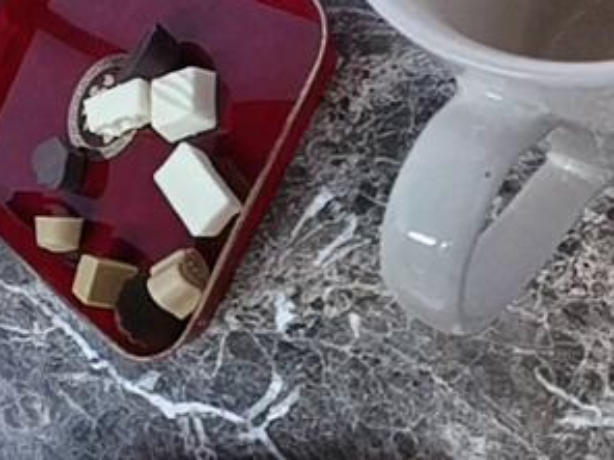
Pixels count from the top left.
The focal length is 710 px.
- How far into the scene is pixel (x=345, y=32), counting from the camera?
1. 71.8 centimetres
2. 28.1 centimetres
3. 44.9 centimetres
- 2. 28.1 centimetres
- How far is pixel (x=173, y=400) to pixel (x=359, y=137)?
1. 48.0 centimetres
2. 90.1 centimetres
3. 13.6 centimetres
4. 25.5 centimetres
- 3. 13.6 centimetres
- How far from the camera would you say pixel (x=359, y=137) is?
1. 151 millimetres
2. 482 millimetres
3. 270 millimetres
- 3. 270 millimetres
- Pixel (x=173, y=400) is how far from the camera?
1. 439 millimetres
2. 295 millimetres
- 2. 295 millimetres
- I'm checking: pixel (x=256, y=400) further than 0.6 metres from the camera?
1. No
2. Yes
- 1. No
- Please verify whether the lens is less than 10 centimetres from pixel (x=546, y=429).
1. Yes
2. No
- 2. No
